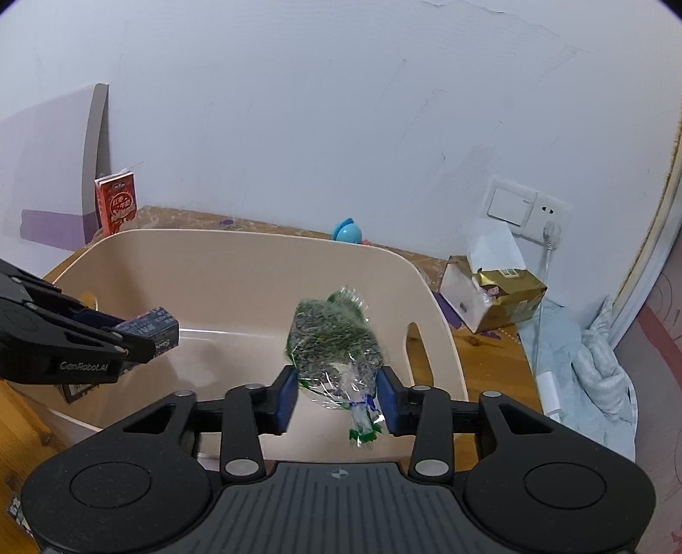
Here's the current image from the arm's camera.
What distance is pixel (544, 265) from the camera at?
Answer: ~53.8 cm
please estimate depth for pixel (249, 240)
Answer: ~28.7 cm
What depth would a depth sensor at the camera report for pixel (380, 108)?
Answer: ~46.6 cm
Which one is more distant from the lens: pixel (598, 161) or pixel (377, 506)?
Answer: Pixel (598, 161)
Which is nearer in depth, pixel (411, 345) or pixel (146, 308)?
Answer: Pixel (411, 345)
Between pixel (598, 161) and pixel (411, 345), how far is it?
Answer: ~51.2 cm
